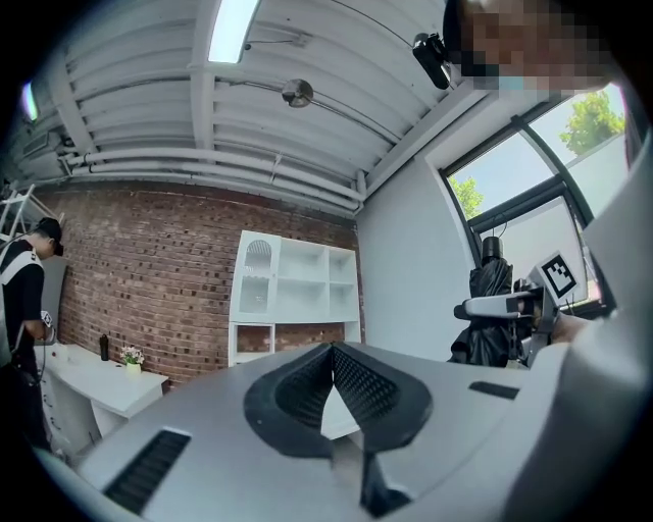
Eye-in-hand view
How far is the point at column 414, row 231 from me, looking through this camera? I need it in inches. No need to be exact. 48 in.
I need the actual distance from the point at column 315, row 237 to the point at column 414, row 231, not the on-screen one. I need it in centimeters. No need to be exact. 102 cm.
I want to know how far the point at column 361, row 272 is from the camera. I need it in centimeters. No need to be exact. 180 cm.
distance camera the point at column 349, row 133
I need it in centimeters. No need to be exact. 126 cm.
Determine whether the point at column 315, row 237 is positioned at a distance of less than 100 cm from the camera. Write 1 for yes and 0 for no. 0
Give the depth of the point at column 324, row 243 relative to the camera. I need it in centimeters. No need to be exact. 174 cm.
